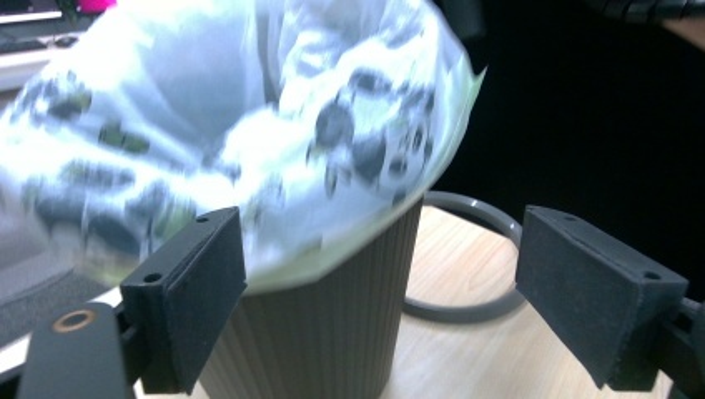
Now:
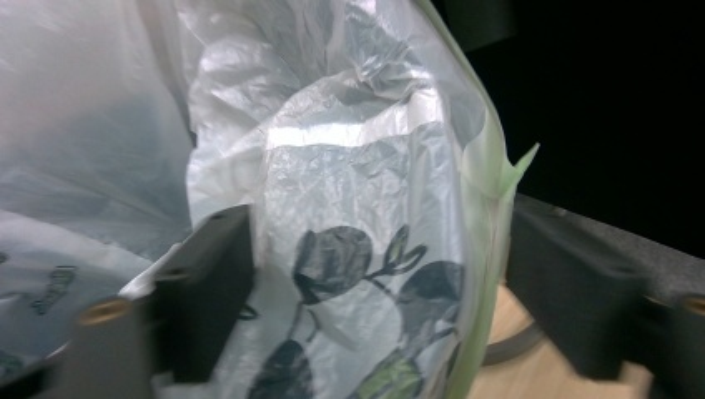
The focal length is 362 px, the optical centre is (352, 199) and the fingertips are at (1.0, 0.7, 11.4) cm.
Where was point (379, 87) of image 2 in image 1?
[406, 34]
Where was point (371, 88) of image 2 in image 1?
[401, 37]
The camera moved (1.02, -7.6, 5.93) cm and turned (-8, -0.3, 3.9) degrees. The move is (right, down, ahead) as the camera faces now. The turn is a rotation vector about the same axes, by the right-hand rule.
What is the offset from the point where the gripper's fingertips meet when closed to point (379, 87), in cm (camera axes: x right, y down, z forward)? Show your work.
Match in image 1: (406, 34)
Lens distortion: small
Corrected for the turn = (406, 34) rotated by (8, 0.3, -3.9) degrees = (398, -36)
Shift in y = -36 - 87 = -123 px
Pixels from centre = -36 - 199 = -235 px
Depth = (focal length * move down - pixels from centre * move ahead) / shift = (362 * (-7.6) - (-235) * 5.93) / (-123) = (-2751.2 - (-1393.55)) / (-123) = -1357.65 / (-123) = 11.0 cm
Right of the camera = (x - centre x) * depth / focal length = (379 - 352) * 11.0 / 362 = 0.8 cm
Down from the camera = (y - centre y) * depth / focal length = (87 - 199) * 11.0 / 362 = -3.4 cm
Offset = (right, down, depth) - fingertips = (0.8, -3.4, 11.0) - (1.0, 0.7, 11.4) = (-0.2, -4.1, -0.4) cm
Between the fingers? no
